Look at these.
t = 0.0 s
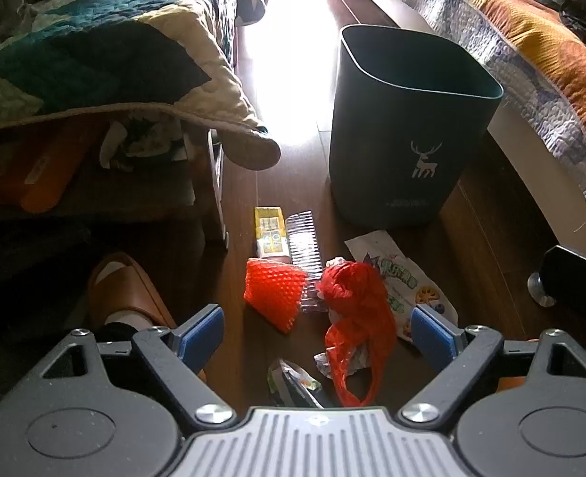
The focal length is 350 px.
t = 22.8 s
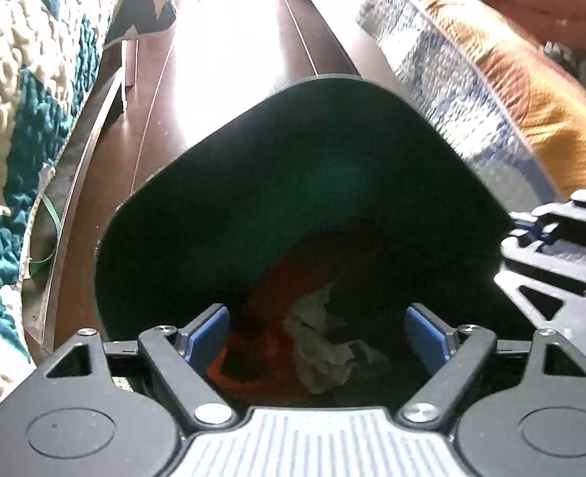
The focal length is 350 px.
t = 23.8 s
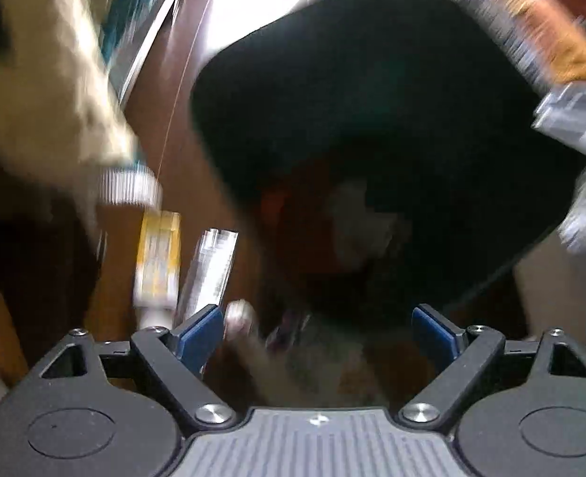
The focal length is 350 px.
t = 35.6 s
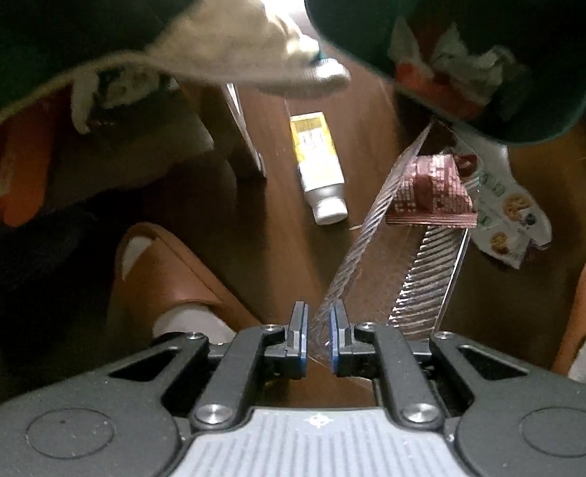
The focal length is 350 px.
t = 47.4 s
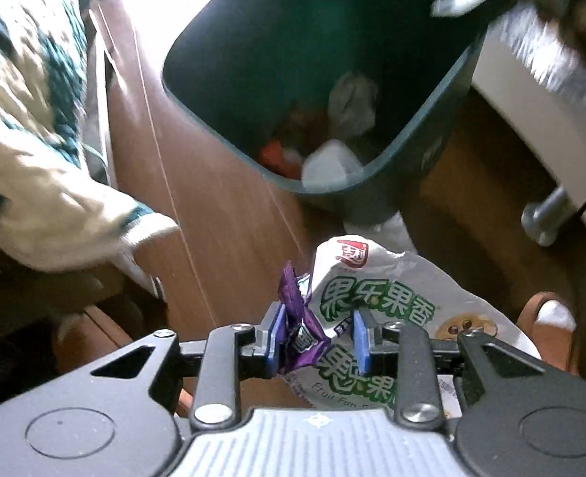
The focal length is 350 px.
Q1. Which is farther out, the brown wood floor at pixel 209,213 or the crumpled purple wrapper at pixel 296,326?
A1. the brown wood floor

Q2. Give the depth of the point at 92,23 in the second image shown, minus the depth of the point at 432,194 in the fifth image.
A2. -0.208 metres

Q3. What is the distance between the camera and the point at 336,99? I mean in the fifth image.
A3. 0.399 metres

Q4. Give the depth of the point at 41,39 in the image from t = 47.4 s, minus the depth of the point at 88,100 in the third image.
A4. 0.098 metres

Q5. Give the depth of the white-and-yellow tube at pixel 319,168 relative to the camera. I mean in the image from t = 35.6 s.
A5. 0.405 metres

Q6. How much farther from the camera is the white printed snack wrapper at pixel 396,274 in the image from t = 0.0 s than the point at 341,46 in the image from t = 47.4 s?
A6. 0.166 metres

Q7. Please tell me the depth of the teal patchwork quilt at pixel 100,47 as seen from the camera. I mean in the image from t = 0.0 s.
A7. 0.269 metres

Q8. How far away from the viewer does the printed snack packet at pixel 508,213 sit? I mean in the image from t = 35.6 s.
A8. 0.384 metres

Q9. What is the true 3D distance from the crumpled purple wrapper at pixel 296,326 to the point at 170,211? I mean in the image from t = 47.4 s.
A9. 0.422 metres

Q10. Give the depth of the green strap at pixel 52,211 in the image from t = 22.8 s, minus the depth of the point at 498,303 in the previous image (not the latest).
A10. -0.063 metres

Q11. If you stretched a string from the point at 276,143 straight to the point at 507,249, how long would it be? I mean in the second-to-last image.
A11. 0.337 metres

